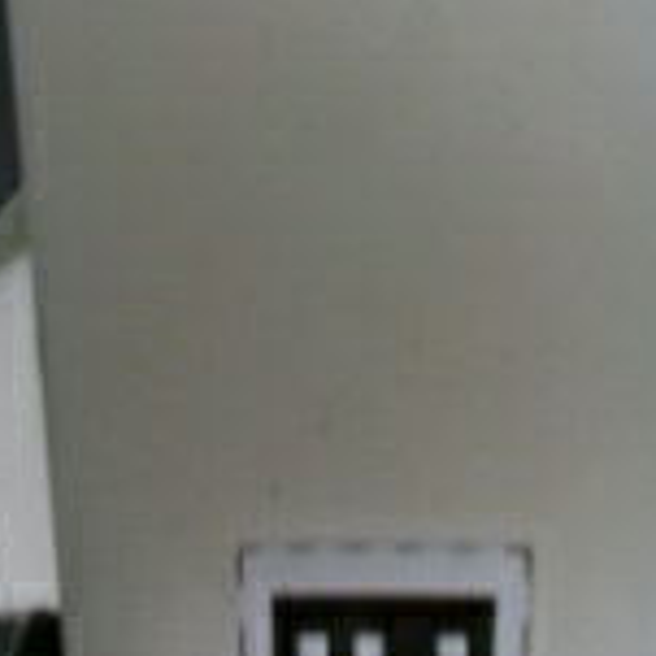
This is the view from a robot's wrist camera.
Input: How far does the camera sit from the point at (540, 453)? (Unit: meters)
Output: 0.069 m
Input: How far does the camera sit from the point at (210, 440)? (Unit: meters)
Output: 0.069 m
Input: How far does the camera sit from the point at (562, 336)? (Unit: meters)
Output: 0.067 m
